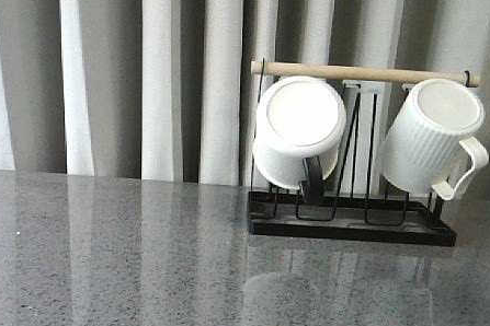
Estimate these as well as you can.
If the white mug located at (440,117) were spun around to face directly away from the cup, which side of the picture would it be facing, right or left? right
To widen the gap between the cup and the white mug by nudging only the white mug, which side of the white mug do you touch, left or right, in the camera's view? left
